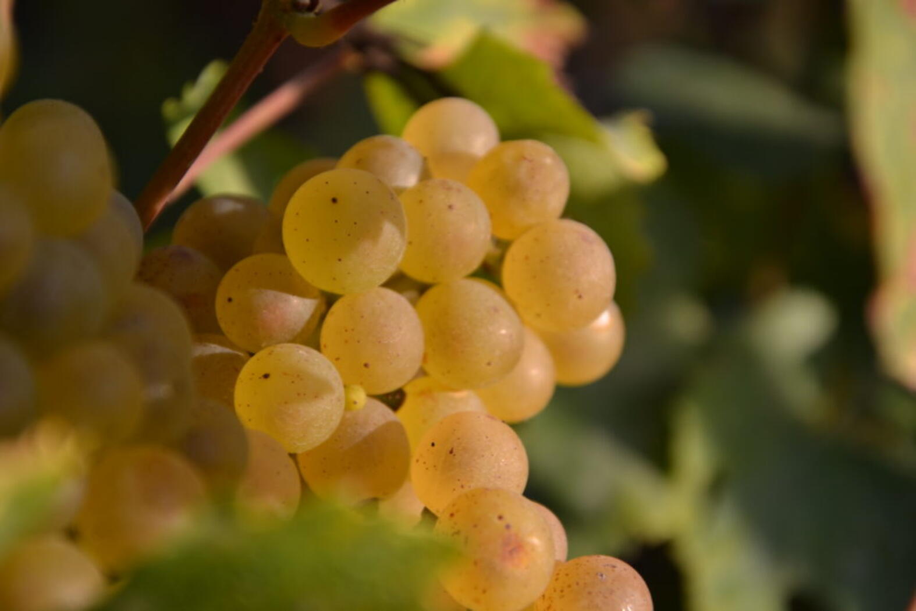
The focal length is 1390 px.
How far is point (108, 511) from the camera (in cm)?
14.6
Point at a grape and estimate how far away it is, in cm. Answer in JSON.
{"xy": [137, 504], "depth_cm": 14.6}
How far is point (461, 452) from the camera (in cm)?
19.0
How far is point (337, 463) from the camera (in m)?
0.193
